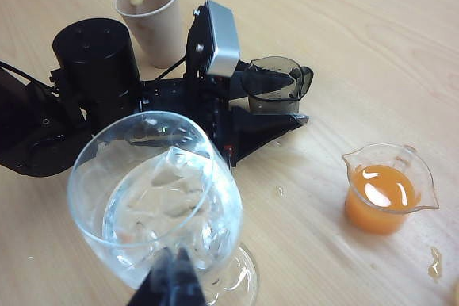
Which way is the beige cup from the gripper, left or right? Left.
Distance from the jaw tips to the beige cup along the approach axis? 34.1 cm.
